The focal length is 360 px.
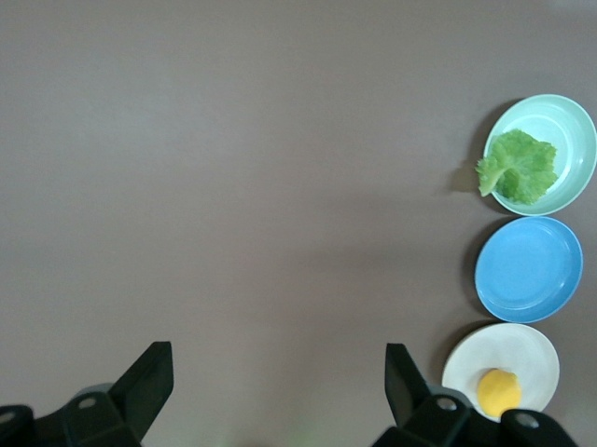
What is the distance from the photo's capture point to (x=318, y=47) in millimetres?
563

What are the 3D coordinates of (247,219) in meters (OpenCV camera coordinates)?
(-0.090, -0.014, 0.606)

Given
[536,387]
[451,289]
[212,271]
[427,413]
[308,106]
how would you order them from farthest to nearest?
[536,387]
[451,289]
[212,271]
[308,106]
[427,413]

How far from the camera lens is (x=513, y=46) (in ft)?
1.92

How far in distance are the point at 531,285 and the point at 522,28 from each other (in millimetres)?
441

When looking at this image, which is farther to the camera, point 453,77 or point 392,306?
point 392,306

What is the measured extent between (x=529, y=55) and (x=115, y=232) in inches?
29.22

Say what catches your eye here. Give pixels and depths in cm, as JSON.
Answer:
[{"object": "lettuce", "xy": [518, 167], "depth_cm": 59.7}, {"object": "lemon", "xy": [498, 391], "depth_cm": 65.4}]

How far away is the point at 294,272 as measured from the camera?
629mm

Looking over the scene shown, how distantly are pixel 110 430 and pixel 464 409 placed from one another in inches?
3.70

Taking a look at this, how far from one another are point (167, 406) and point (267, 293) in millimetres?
286

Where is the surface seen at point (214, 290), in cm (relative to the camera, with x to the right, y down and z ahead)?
(-15.1, 10.8, 62.5)

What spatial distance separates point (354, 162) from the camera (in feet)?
1.97

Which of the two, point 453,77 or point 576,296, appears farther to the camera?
point 576,296

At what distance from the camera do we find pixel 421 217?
627 mm

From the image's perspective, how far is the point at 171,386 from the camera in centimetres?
15.0

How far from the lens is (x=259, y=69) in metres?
0.56

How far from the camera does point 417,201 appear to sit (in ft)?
2.04
